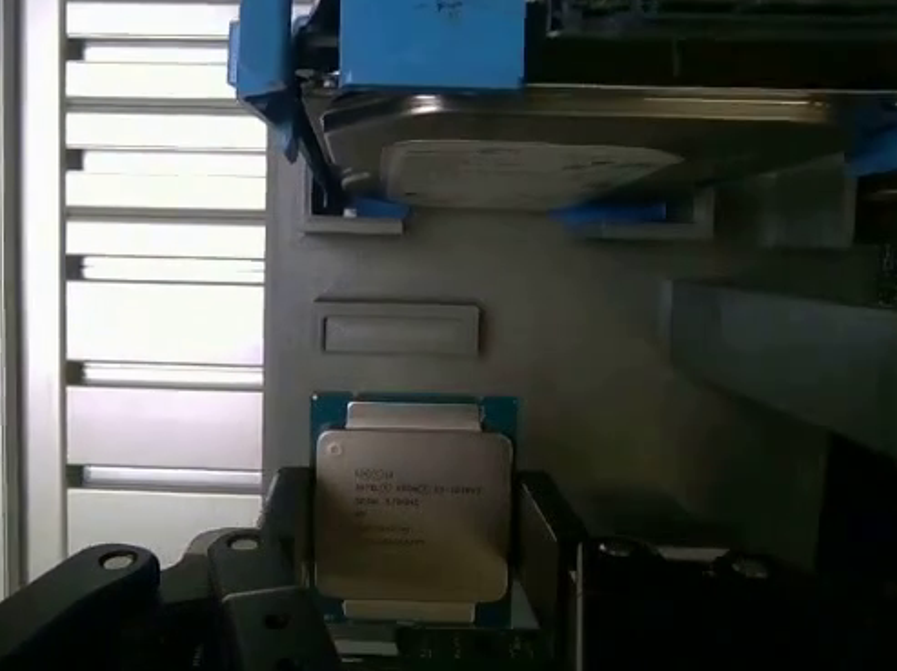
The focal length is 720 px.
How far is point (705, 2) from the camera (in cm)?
10.4
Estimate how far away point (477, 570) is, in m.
0.139
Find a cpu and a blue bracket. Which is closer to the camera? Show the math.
Cpu: pixel (412, 508), depth ≈ 14.0 cm
Blue bracket: pixel (499, 82), depth ≈ 9.8 cm
Comparison: 9.8 < 14.0
Answer: blue bracket
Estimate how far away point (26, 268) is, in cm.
26.8
